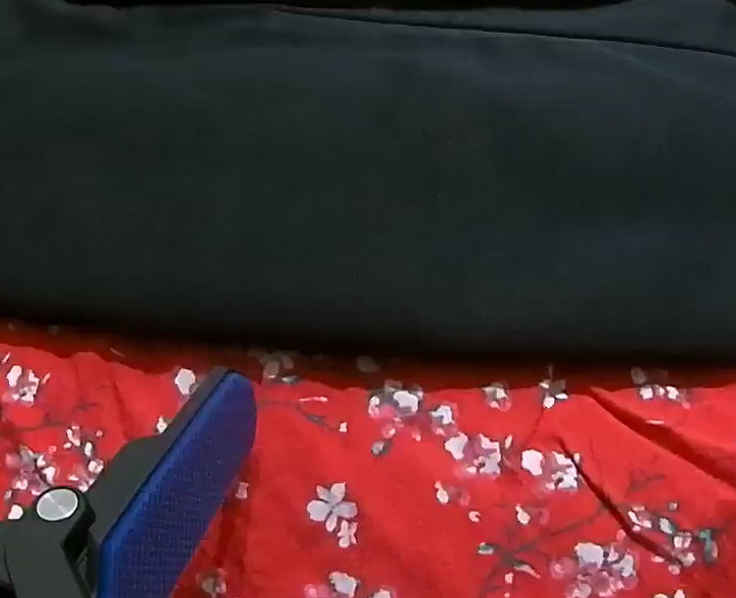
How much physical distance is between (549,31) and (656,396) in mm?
160

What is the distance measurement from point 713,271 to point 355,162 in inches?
3.73

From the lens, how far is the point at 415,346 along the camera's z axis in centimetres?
13.4

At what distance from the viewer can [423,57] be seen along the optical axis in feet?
0.657

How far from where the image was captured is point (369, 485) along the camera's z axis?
12.0 centimetres

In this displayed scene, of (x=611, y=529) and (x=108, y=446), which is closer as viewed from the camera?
(x=611, y=529)

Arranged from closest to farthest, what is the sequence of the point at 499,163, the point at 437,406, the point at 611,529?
1. the point at 611,529
2. the point at 437,406
3. the point at 499,163

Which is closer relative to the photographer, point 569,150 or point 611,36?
point 569,150

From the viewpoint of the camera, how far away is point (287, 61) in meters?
0.199

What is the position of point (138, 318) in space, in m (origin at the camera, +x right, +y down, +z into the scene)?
(-0.056, 0.006, 0.144)

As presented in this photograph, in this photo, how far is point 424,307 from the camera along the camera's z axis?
0.445 feet

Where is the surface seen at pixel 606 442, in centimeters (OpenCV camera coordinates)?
(4.6, 3.0, 11.8)

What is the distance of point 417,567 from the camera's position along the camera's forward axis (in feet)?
0.355

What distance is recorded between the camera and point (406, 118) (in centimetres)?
17.1

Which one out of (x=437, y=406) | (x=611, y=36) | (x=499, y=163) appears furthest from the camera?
(x=611, y=36)

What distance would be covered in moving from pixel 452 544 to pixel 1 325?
5.06 inches

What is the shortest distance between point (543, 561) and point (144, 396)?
92 mm

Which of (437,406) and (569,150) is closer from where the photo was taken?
(437,406)

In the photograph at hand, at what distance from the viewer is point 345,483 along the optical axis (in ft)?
0.395

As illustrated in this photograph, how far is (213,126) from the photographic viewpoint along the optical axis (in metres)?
0.173

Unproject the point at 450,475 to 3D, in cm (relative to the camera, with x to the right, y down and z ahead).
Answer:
(1.5, 3.5, 11.9)

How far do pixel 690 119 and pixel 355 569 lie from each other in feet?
0.498

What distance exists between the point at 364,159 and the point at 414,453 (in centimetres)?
7.8
